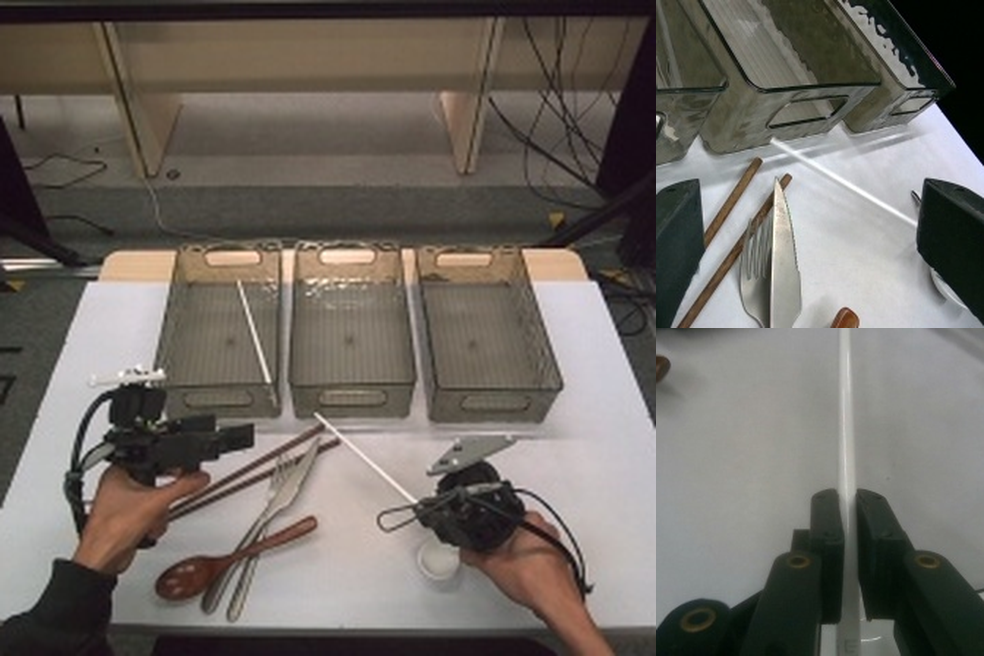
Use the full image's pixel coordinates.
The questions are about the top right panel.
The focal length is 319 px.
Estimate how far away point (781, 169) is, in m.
0.275
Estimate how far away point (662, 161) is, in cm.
21.3
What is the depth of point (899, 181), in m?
0.365
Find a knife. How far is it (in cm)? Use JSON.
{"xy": [784, 271], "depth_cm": 20.8}
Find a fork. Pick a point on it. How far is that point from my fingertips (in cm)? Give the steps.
Where the fingertips would meet: at (812, 197), depth ≈ 11.4 cm
Fork: at (753, 274), depth ≈ 20.5 cm
Ahead = object depth - fingertip depth = 20.5 - 11.4 = 9.1 cm
Right of the fingertips ≈ -3.1 cm
Down from the fingertips ≈ 5.6 cm
Distance = sqrt(ahead^2 + right^2 + down^2) = sqrt(9.1^2 + (-3.1)^2 + 5.6^2) = 11.1 cm
